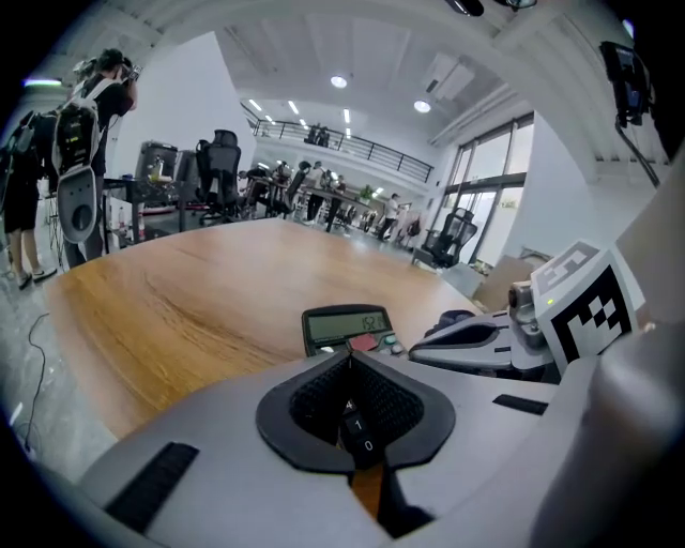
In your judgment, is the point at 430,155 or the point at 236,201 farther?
the point at 430,155

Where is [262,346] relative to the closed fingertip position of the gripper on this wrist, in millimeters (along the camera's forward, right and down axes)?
(42, -97, 25)

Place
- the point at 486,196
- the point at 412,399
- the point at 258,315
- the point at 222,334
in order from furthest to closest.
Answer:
the point at 486,196 → the point at 258,315 → the point at 222,334 → the point at 412,399

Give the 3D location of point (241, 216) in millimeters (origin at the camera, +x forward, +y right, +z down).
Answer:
(2453, -1845, -963)

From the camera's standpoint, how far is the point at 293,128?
4.67m

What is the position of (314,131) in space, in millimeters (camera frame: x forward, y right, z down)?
(4647, -1183, -5028)

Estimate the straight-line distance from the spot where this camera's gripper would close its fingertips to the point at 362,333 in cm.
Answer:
6.9

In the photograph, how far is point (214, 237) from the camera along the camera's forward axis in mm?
367

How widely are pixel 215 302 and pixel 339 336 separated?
16.9 cm

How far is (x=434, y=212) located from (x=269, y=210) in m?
4.98

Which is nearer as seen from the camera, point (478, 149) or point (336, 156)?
point (478, 149)

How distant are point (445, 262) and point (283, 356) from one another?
8.183ft

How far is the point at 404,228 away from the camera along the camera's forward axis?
530.7 centimetres

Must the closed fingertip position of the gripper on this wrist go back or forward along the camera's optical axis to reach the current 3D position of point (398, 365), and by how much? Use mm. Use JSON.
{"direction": "back", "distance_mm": 28}

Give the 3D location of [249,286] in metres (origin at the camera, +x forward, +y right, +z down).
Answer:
(0.237, -0.156, 0.023)

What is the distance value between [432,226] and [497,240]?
2.55 meters

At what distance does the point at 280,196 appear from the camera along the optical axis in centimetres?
228.1

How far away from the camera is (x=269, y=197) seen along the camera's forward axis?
2180mm

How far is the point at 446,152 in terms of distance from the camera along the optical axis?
4.36m

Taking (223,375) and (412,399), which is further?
(223,375)

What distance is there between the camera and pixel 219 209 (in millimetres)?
1556

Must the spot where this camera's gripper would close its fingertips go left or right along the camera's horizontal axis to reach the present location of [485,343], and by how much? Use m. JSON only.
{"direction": "right", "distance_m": 0.108}

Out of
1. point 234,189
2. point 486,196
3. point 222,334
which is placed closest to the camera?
point 222,334

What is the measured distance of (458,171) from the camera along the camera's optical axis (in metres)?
4.22

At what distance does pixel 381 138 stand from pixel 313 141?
241.7 centimetres

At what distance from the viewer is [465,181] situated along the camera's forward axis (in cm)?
383.5

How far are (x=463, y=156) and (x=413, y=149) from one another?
173.4 centimetres
